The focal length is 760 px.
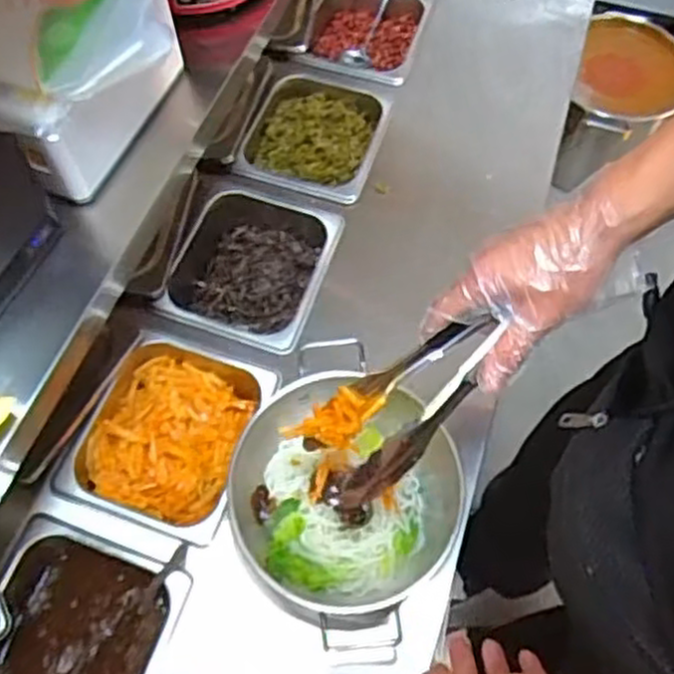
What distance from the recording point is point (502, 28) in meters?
0.90

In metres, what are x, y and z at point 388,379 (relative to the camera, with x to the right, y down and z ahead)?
(0.040, 0.031, 0.596)

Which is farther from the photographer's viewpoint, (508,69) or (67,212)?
(508,69)

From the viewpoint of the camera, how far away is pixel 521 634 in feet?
4.15

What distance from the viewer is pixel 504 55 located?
34.91 inches

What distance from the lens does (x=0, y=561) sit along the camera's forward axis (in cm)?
65.8

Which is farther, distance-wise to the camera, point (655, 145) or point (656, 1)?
point (656, 1)

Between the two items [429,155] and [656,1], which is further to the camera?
[656,1]

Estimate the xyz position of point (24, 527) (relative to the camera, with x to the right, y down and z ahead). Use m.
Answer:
(-0.266, 0.158, 0.675)

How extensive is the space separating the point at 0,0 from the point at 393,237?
0.44m

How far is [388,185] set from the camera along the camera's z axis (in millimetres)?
821

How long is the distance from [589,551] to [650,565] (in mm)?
43

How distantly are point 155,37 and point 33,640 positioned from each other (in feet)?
1.67

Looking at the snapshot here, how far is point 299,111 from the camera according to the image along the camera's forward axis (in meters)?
0.89

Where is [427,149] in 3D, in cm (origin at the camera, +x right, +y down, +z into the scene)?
(10.3, -21.3, 84.0)

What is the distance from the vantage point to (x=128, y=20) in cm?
52.0

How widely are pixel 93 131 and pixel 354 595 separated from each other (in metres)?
0.41

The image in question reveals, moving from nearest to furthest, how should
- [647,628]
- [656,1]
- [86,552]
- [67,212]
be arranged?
[647,628], [67,212], [86,552], [656,1]

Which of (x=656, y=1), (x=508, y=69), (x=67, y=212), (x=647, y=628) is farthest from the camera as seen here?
(x=656, y=1)

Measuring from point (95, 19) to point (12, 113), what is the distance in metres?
0.09

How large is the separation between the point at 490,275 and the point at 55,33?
1.144 feet

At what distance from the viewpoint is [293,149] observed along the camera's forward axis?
2.887ft

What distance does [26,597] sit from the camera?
69.7 centimetres
